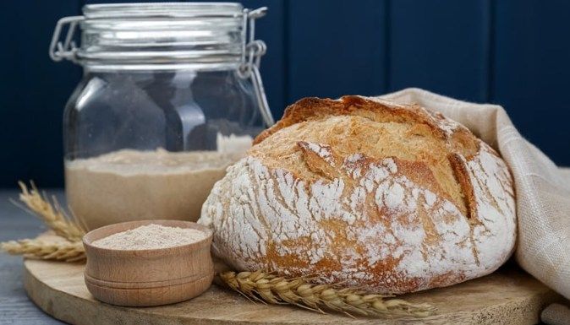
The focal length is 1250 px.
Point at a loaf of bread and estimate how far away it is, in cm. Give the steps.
Pixel: (366, 197)
Endpoints: (211, 195), (513, 203)
Apparent span = √((513 − 211)² + (203 − 195)²) = 302 px
Real span ≈ 18.2 cm
Depth = focal length × real span / apparent span = 1250 × 18.2 / 302 = 75.3 cm
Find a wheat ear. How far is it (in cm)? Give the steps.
Pixel: (320, 296)
Endpoints: (220, 278), (433, 313)
Apparent span = √((433 − 220)² + (313 − 278)²) = 216 px
Real span ≈ 12.5 cm
Depth = focal length × real span / apparent span = 1250 × 12.5 / 216 = 72.3 cm
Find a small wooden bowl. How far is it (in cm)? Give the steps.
Pixel: (147, 268)
Endpoints: (86, 269), (213, 266)
Apparent span = √((213 − 86)² + (269 − 266)²) = 127 px
Real span ≈ 7.5 cm
Depth = focal length × real span / apparent span = 1250 × 7.5 / 127 = 73.8 cm
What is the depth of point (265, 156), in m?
0.789
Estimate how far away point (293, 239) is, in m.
0.745
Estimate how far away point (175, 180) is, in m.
0.871
